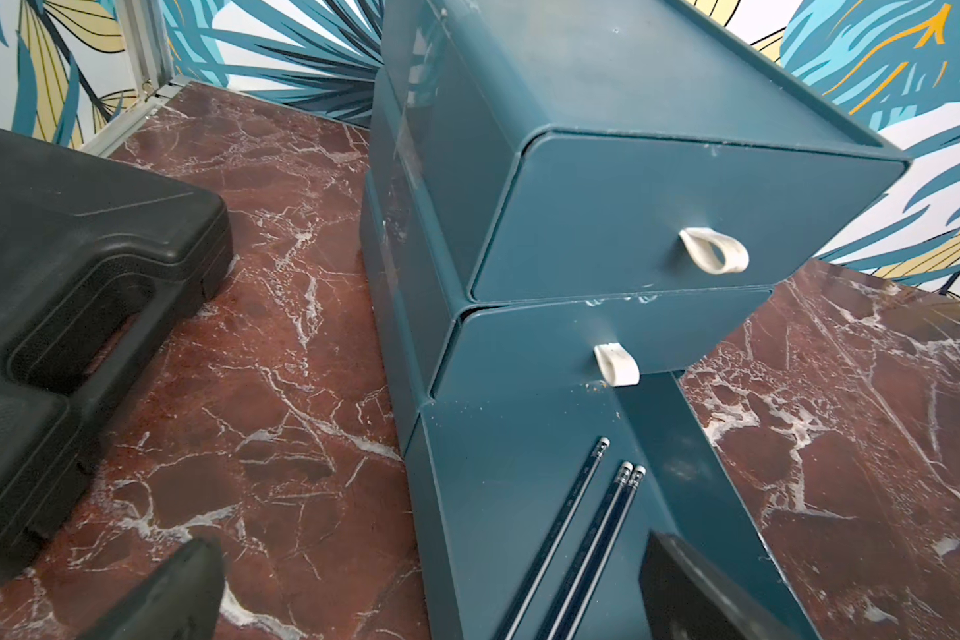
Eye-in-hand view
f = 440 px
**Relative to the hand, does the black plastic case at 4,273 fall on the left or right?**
Left

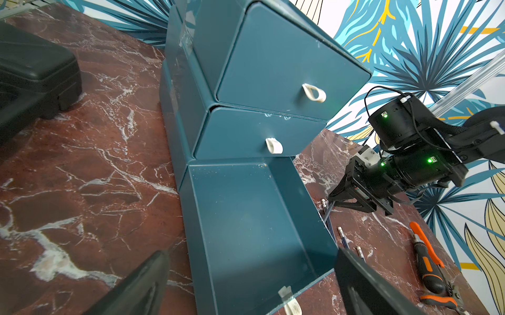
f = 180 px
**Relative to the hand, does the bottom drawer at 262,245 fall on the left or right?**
Right

